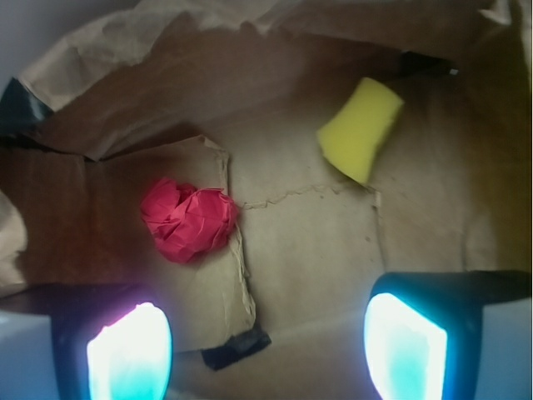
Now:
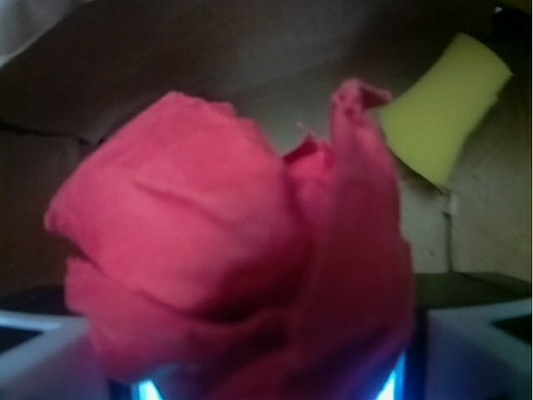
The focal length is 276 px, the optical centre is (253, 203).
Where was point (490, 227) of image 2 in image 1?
[407, 215]
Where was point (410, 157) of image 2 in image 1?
[340, 164]
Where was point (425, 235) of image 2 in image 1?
[359, 224]
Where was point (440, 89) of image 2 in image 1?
[354, 116]
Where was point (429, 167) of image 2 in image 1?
[352, 170]
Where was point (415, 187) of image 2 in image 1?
[349, 188]
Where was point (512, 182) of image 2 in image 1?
[422, 181]
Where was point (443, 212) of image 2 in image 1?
[372, 206]
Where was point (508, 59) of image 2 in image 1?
[415, 89]
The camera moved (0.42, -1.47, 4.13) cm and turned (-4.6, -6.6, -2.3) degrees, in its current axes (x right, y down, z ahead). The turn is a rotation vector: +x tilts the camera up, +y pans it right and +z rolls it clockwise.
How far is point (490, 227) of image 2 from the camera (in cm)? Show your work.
Same point in image 1: (407, 215)
Lens distortion: too large to triangulate
Estimated depth ≈ 14.0 cm
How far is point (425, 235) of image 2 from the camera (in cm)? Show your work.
Same point in image 1: (359, 224)
Lens distortion: too large to triangulate
Estimated depth ≈ 14.9 cm
